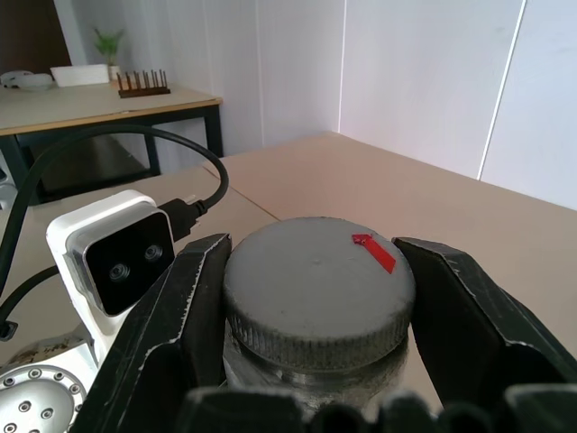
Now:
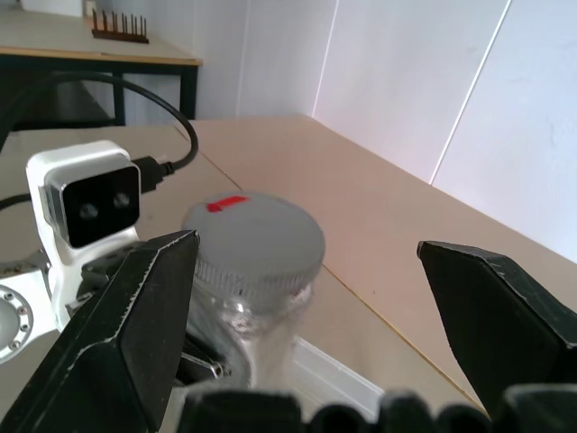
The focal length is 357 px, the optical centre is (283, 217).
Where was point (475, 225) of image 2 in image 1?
[540, 215]
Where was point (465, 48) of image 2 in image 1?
[491, 29]
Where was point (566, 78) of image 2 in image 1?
out of view
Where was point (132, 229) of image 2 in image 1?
hidden
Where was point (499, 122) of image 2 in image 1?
[545, 99]
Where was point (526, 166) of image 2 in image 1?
out of view
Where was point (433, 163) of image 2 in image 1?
[477, 157]
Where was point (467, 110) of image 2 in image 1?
[505, 93]
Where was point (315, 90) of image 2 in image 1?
[338, 105]
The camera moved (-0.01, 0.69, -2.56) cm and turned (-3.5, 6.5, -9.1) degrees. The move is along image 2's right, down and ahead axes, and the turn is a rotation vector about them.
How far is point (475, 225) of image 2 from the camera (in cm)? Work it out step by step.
In image 1: (540, 215)
Lens distortion: small
With the camera's turn undone = (540, 215) rotated by (3.5, -6.5, 9.1) degrees = (482, 229)
Parallax in x = 482 - 475 = 7 px, too small to triangulate
Depth by eye ≈ 62.0 cm
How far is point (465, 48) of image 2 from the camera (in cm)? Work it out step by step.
In image 1: (491, 29)
Lens distortion: small
With the camera's turn undone = (491, 29) rotated by (3.5, -6.5, 9.1) degrees = (473, 45)
Parallax in x = 473 - 465 = 8 px, too small to triangulate
Depth by eye ≈ 62.0 cm
